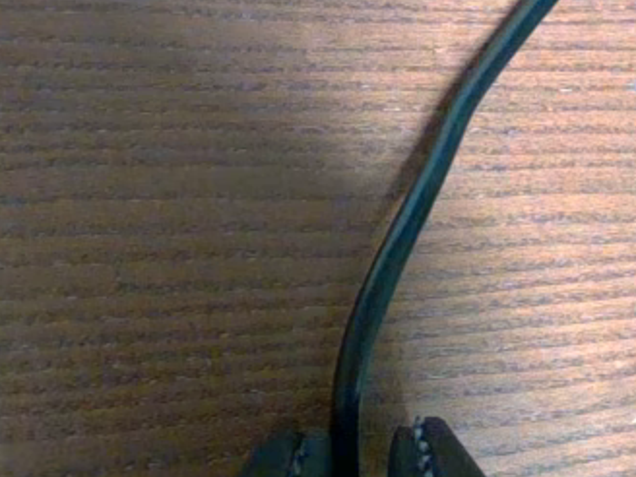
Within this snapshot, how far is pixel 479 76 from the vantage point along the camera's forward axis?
11.1 centimetres

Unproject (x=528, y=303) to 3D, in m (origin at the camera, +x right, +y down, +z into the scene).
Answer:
(0.037, 0.012, 0.110)

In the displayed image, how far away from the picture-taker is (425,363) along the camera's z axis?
105mm

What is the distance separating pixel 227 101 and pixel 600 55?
0.238 feet

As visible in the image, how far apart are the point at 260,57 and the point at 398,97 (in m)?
0.025

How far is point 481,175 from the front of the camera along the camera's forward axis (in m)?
0.111

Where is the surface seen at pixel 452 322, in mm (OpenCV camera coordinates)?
(23, 14, 107)

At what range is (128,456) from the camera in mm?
94

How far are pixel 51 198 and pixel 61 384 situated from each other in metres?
0.027

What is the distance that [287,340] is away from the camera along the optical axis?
10.1 cm

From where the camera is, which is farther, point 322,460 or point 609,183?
point 609,183

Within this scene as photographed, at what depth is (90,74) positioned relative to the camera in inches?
3.91

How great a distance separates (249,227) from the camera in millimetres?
102

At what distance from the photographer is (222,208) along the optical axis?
101 millimetres

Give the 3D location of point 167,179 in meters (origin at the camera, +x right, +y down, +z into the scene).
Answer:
(-0.023, -0.009, 0.100)

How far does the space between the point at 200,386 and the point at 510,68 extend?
0.078 meters

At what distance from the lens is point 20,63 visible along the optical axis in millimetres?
97

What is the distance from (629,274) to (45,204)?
0.332 feet

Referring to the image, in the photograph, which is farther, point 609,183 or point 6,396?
point 609,183
